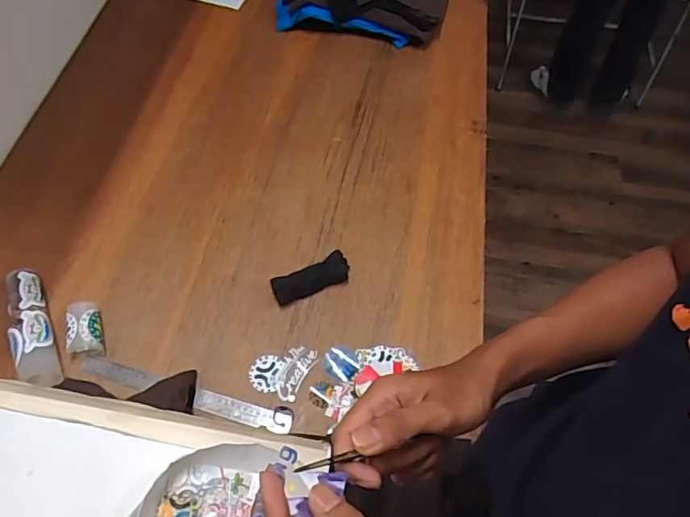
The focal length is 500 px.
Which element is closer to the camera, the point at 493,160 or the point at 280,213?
the point at 280,213

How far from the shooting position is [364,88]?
1.08 m

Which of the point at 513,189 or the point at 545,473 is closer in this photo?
the point at 545,473

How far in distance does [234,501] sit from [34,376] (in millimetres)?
389

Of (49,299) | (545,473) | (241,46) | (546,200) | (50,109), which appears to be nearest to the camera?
(545,473)

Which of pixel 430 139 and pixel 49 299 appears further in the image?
pixel 430 139

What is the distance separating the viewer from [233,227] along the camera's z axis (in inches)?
34.75

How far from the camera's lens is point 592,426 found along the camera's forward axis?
0.37 meters

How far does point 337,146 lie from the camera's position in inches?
38.71

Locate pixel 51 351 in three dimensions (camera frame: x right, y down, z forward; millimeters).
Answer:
(-428, 136, 732)

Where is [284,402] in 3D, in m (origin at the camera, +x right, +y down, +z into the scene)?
(-0.088, 0.210, 0.732)

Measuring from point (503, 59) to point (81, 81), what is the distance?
1.91 meters

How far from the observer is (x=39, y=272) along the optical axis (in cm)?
81.3

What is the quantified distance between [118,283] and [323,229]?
35.2 cm

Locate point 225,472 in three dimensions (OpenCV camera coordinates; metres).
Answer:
(-0.126, 0.224, 0.525)

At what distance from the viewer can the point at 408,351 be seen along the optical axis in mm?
781

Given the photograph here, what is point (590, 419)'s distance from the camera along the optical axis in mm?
375

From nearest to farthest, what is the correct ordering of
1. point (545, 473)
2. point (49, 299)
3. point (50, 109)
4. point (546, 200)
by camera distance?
point (545, 473) < point (49, 299) < point (50, 109) < point (546, 200)

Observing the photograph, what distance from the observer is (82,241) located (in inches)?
33.29

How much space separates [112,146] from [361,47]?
582 millimetres

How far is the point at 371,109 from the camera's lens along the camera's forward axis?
103.4cm

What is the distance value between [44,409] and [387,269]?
524mm

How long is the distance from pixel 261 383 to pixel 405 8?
857 mm
